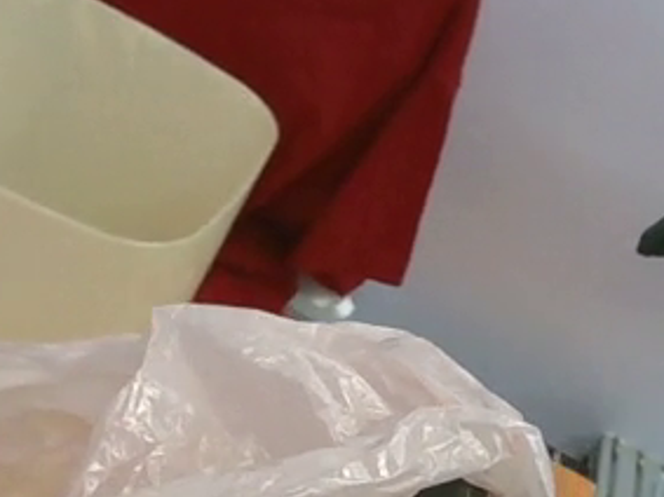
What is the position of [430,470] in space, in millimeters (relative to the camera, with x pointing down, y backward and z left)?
(26, -115, -12)

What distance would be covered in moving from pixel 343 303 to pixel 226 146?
326 mm

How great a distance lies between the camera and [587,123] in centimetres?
84.9

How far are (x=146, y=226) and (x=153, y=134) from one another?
0.065 meters

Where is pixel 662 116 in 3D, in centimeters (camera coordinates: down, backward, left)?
(-11.1, -82.5, -27.7)

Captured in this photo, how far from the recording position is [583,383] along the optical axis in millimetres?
978

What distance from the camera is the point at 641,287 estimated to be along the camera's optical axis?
90.8 cm

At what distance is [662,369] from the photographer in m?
0.943

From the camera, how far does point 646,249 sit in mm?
428

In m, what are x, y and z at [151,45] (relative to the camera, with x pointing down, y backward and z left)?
(-0.127, -0.681, 0.111)

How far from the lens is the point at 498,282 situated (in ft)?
3.122

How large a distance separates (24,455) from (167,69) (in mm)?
543

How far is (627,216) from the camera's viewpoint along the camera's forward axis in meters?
0.880

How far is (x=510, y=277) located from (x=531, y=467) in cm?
83.6

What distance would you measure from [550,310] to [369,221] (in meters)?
0.238

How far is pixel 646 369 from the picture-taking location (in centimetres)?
94.8

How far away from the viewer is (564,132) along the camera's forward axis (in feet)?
2.823
